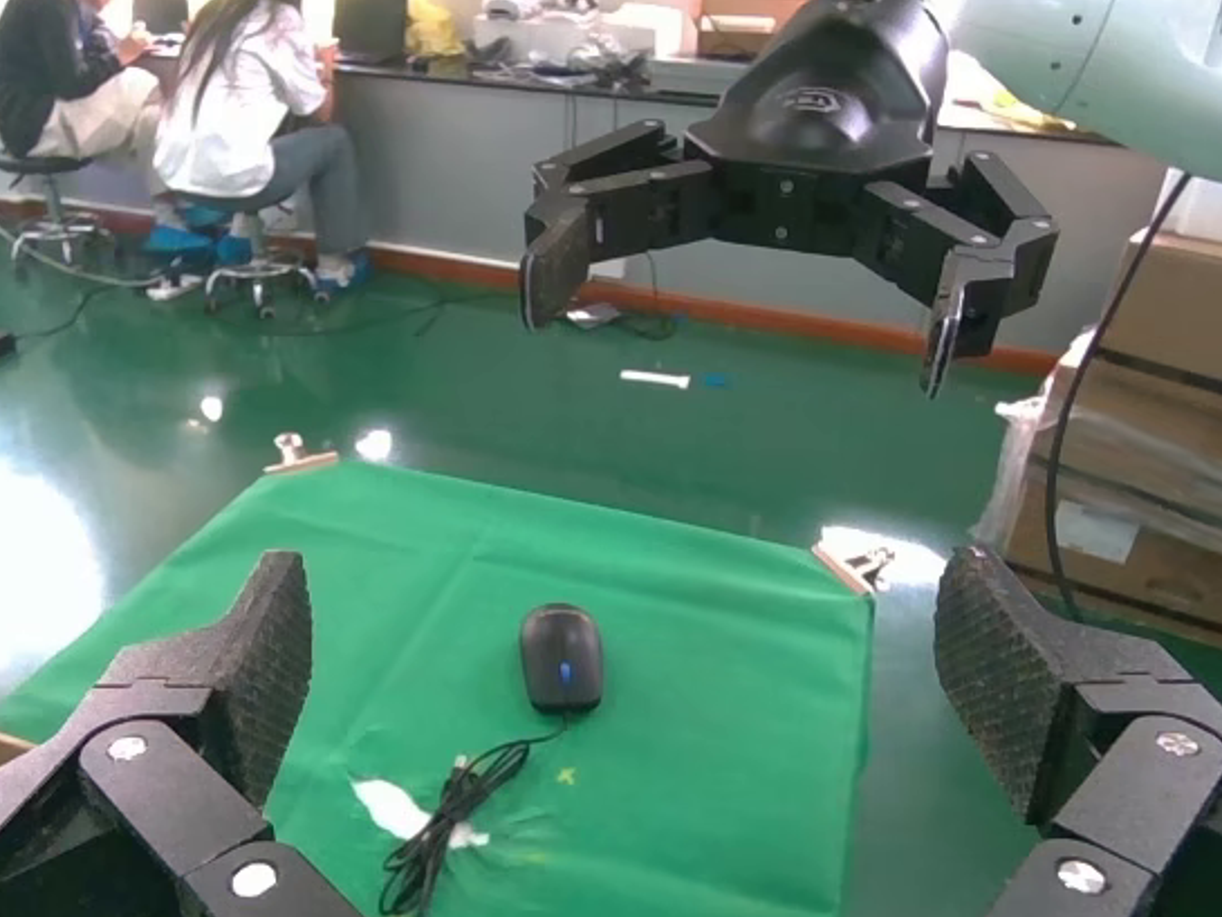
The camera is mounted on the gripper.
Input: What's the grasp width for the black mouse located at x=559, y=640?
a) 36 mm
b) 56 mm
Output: b)
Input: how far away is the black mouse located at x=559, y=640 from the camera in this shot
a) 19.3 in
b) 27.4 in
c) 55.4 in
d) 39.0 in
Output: b)
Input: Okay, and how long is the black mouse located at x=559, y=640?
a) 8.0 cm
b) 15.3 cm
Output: a)
